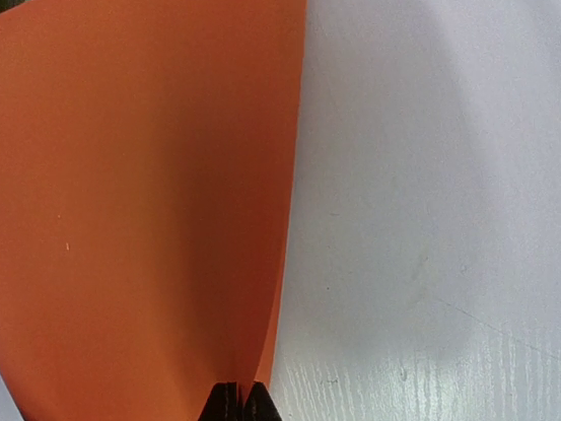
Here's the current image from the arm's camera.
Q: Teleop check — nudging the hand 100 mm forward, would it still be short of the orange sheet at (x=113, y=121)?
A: no
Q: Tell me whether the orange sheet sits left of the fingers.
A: yes
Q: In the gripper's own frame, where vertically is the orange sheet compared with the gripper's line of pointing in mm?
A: up: 63 mm
